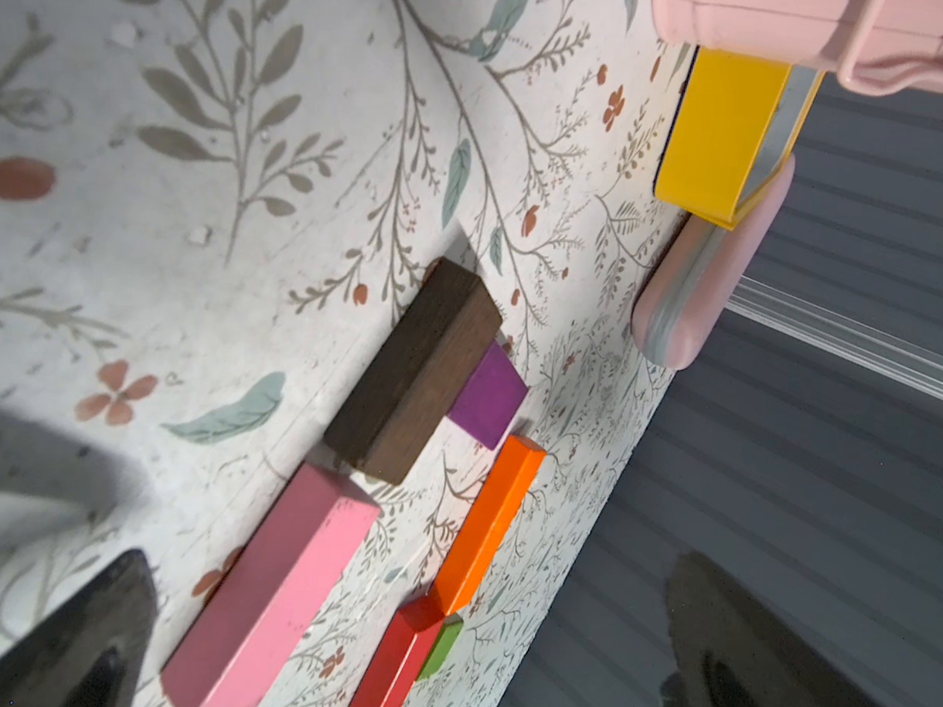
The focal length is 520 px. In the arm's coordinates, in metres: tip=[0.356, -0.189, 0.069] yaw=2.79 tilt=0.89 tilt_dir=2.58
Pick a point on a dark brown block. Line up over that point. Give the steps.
Dark brown block: at (409, 389)
Spot straight below the gripper: (251, 431)
Error right in the picture ≈ 0.038 m
Error up in the picture ≈ -0.007 m, ignoring height (the point only appears above the landing spot because of the viewpoint)
Picture right, in the arm's axes = (cos(yaw), sin(yaw)) = (cos(2.79), sin(2.79)) = (-0.939, 0.344)
Picture up, in the arm's axes = (-sin(yaw), cos(yaw)) = (-0.344, -0.939)
Move = error right * picture right + error up * picture up = 0.038 * (-0.939, 0.344) + (-0.007) * (-0.344, -0.939) = (-0.033, 0.020) m
Goal = tip + move = (0.356, -0.189) + (-0.033, 0.020) = (0.323, -0.169) m
Length of the move = sqrt((-0.033)^2 + 0.020^2) = 0.039 m
Already lined up (within 0.02 m)? 0.039 >= 0.02, so no
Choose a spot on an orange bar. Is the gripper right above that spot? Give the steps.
Orange bar: at (460, 576)
Spot straight below the gripper: (251, 431)
Error right in the picture ≈ 0.078 m
Error up in the picture ≈ -0.169 m
Picture right, in the arm's axes = (cos(yaw), sin(yaw)) = (cos(2.79), sin(2.79)) = (-0.939, 0.344)
Picture up, in the arm's axes = (-sin(yaw), cos(yaw)) = (-0.344, -0.939)
Move = error right * picture right + error up * picture up = 0.078 * (-0.939, 0.344) + (-0.169) * (-0.344, -0.939) = (-0.015, 0.186) m
Goal = tip + move = (0.356, -0.189) + (-0.015, 0.186) = (0.341, -0.003) m
Length of the move = sqrt((-0.015)^2 + 0.186^2) = 0.187 m
Lined up (within 0.02 m)? 0.187 >= 0.02, so no
